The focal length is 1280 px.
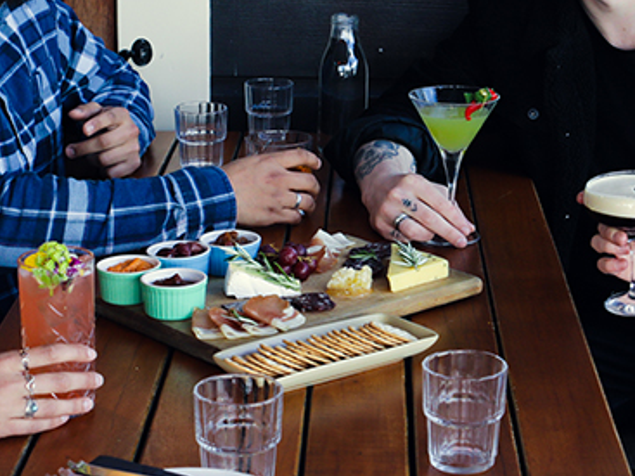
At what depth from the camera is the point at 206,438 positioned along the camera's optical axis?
1.37 metres

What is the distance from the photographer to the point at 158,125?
307 cm

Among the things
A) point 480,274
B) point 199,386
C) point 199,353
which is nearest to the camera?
point 199,386

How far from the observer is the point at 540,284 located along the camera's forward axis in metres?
1.96

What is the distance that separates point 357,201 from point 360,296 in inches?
23.2

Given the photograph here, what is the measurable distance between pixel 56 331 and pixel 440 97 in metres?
1.02

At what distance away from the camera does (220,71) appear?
305 cm

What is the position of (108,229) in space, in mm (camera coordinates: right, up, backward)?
(-332, 14, -2029)

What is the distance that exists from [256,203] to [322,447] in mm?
811

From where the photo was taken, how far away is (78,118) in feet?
8.37

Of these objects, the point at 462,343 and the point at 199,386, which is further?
the point at 462,343

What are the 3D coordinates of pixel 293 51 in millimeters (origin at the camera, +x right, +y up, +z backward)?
(-58, 444, -3029)

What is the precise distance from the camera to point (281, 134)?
253cm

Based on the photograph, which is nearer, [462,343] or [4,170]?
[462,343]

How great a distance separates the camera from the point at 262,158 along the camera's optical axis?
223 centimetres

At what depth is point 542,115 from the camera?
265 cm

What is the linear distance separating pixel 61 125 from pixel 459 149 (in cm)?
84

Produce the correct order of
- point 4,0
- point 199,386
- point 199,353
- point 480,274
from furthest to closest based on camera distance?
point 4,0 → point 480,274 → point 199,353 → point 199,386

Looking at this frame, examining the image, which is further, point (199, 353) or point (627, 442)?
point (627, 442)

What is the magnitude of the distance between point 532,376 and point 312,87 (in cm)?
157

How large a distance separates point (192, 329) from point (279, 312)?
118 millimetres

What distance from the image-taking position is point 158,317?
5.72 feet

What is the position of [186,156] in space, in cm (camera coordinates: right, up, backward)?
(-26, 16, -254)
